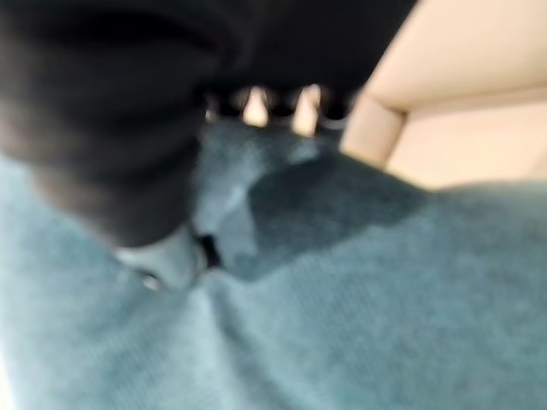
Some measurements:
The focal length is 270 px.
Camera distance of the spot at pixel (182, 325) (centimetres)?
11.0 cm

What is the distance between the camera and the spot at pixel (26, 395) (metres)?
0.108 m

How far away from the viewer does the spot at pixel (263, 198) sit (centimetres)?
10.7 cm

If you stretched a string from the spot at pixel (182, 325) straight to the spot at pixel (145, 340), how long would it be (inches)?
0.6 in

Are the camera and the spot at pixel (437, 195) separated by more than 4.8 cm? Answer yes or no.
Yes

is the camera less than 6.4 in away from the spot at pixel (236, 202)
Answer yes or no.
Yes

